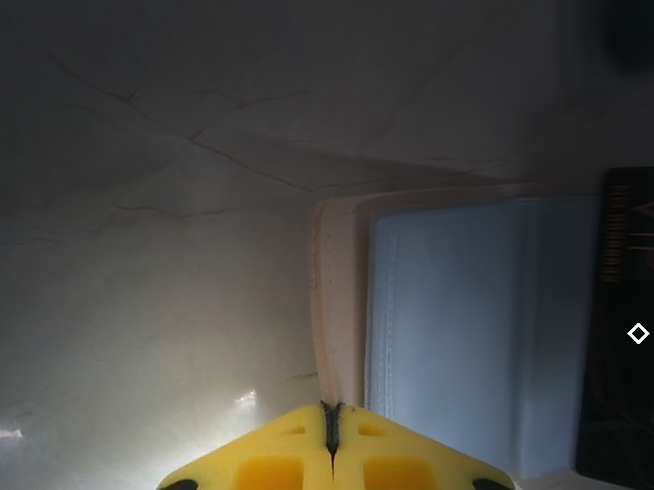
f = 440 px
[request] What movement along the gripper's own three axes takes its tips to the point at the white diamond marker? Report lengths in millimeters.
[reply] right 78 mm, up 9 mm, forward 24 mm
